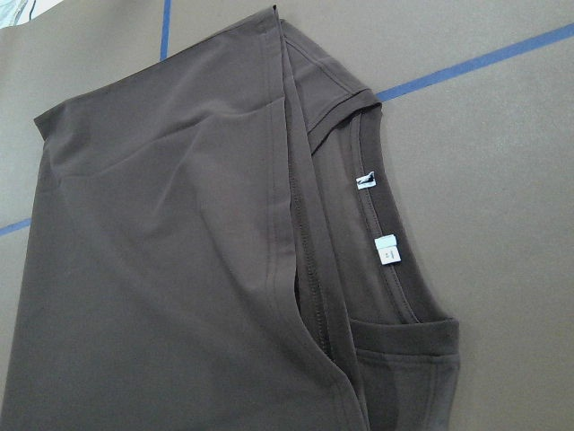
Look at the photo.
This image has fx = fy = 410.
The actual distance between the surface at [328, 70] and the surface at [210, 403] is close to 27.6 centimetres.
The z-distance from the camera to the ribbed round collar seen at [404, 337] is 24.5 centimetres.
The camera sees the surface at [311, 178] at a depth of 31.9 centimetres.
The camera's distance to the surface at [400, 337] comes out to 24.6 centimetres.
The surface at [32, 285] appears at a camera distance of 40.3 centimetres.
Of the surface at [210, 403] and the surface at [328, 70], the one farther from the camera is the surface at [328, 70].
